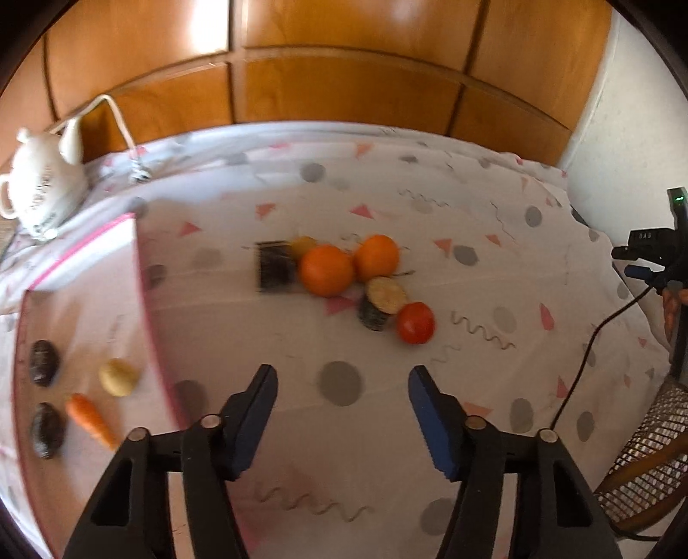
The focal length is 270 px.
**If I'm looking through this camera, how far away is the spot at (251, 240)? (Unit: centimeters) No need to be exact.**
Close to 23 centimeters.

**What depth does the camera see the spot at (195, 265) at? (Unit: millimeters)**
Looks like 207 millimeters.

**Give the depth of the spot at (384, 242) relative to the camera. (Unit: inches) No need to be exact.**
The camera is 8 inches from the spot at (384, 242).

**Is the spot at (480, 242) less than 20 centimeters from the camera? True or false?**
false

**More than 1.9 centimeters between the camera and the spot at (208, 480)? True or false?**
true

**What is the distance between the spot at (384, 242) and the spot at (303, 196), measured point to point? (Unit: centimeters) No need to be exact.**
Best guess: 13 centimeters.

